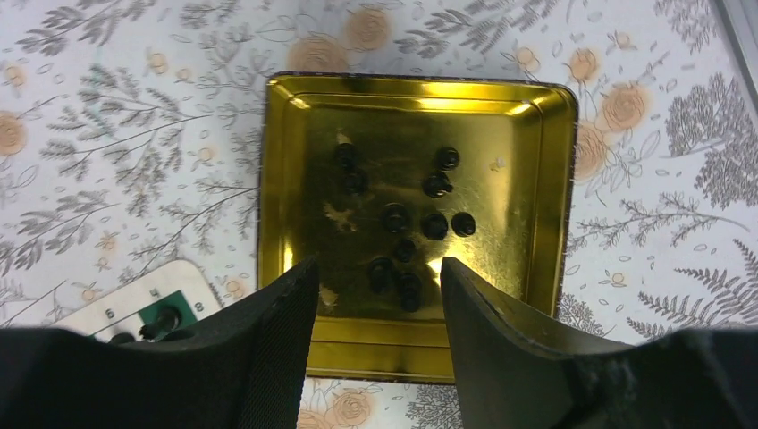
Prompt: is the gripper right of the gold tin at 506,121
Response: no

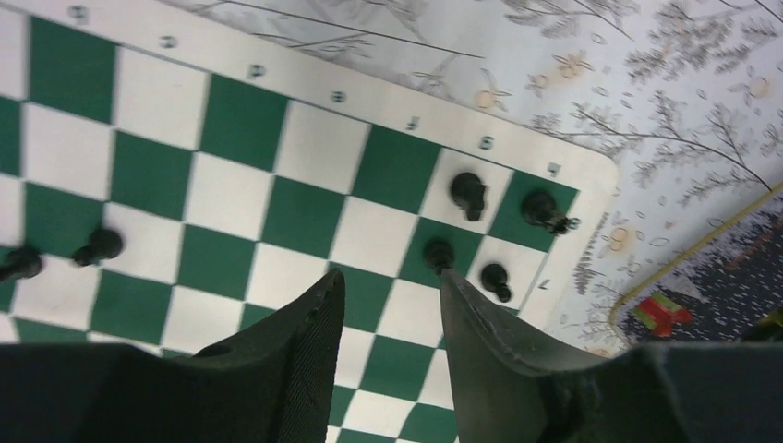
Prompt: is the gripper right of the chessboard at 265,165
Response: yes

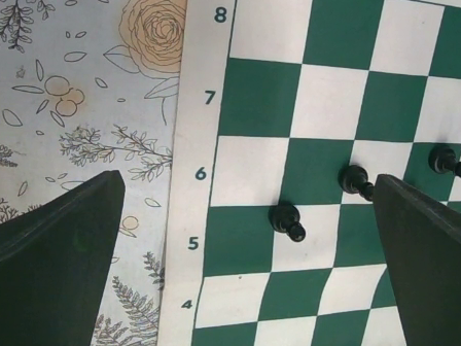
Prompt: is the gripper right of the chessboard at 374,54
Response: no

